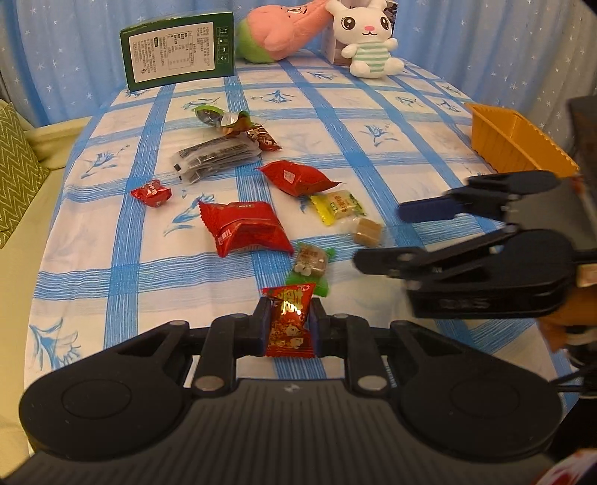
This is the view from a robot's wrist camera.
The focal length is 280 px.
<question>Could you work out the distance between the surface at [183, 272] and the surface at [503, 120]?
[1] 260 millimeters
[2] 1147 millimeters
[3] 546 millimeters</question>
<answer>[3]</answer>
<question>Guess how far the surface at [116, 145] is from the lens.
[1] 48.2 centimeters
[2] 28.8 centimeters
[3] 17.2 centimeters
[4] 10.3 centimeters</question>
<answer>[2]</answer>
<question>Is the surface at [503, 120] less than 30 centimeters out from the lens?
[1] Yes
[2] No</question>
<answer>[2]</answer>
